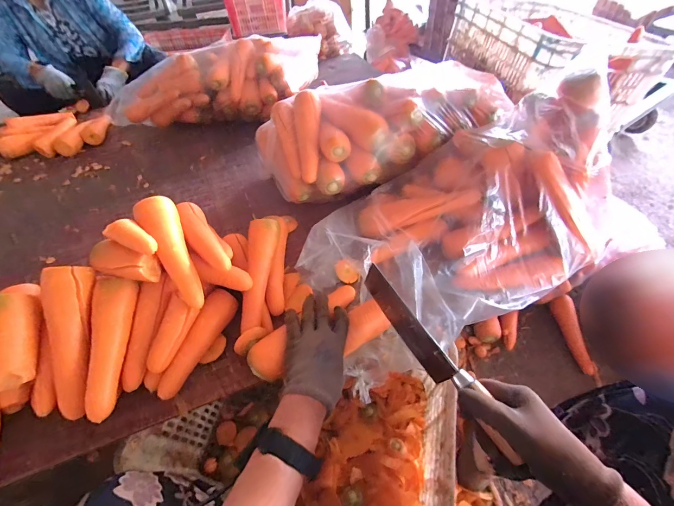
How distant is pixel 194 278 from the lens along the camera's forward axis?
0.48 m

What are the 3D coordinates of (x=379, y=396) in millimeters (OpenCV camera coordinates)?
(101, 340, 750)

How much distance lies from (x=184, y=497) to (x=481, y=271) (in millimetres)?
536

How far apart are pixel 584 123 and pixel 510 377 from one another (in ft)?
2.07

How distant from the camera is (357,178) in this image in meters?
0.64

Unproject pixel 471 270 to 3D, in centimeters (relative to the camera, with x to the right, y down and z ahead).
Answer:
(23.4, 3.0, 54.9)

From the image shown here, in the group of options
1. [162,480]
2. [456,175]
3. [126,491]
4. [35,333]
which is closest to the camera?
[126,491]

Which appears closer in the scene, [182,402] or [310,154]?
[182,402]

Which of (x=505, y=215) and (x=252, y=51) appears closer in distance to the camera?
(x=505, y=215)

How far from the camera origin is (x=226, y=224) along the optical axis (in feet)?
2.27

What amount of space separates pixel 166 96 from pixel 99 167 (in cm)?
26.7

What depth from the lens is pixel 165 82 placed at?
0.87m

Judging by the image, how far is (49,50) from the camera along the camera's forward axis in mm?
1165

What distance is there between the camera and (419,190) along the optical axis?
62.2 centimetres

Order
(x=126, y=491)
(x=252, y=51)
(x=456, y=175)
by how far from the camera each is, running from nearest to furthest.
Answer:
(x=126, y=491)
(x=456, y=175)
(x=252, y=51)

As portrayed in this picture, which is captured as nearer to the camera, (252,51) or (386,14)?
(252,51)

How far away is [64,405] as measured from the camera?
17.05 inches

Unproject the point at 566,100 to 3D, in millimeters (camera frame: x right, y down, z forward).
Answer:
(381, -252, 523)

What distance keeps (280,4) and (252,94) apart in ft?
3.93

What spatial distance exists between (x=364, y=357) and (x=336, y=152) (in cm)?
38.7

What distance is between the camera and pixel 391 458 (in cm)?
62.8

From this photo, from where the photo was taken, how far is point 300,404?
396 millimetres

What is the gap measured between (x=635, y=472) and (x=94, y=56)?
186.3 cm
